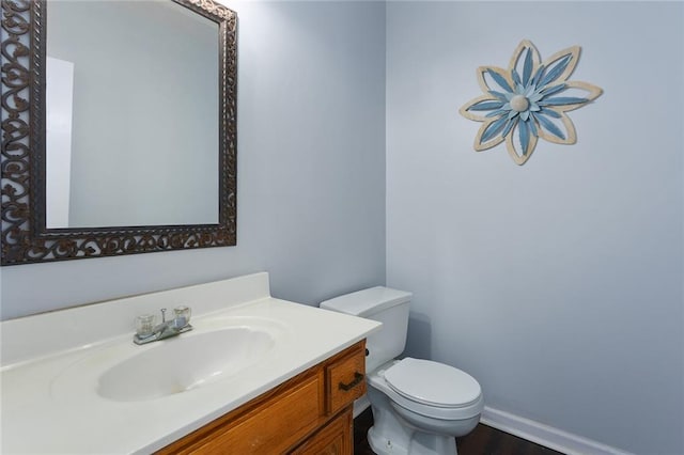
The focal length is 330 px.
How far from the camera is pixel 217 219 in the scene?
1234 millimetres

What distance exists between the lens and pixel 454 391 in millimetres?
1394

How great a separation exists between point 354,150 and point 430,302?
103 cm

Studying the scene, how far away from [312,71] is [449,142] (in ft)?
2.87

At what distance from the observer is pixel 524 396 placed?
5.68 feet

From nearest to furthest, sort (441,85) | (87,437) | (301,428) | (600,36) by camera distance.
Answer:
1. (87,437)
2. (301,428)
3. (600,36)
4. (441,85)

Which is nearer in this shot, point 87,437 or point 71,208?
point 87,437

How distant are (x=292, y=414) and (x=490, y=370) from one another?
144 cm

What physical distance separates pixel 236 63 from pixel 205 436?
1226 mm

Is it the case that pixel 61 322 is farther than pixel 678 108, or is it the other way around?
pixel 678 108

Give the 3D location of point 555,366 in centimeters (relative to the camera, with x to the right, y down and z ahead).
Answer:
(106, 69, 165)

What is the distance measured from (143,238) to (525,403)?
194 centimetres

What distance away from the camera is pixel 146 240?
3.41ft

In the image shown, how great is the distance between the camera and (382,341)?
5.44 feet

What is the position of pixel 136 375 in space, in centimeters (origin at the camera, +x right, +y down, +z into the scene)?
(-54, 39, 86)

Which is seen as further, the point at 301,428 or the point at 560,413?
the point at 560,413

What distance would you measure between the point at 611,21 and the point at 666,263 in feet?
3.57

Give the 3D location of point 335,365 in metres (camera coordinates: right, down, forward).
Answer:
(-0.02, 0.39, 0.93)

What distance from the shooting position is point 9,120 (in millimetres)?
797

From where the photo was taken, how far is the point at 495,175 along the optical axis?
1789mm

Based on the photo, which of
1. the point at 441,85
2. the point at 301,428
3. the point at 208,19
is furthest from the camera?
the point at 441,85

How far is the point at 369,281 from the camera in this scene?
2.03m

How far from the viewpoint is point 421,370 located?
1.58 meters
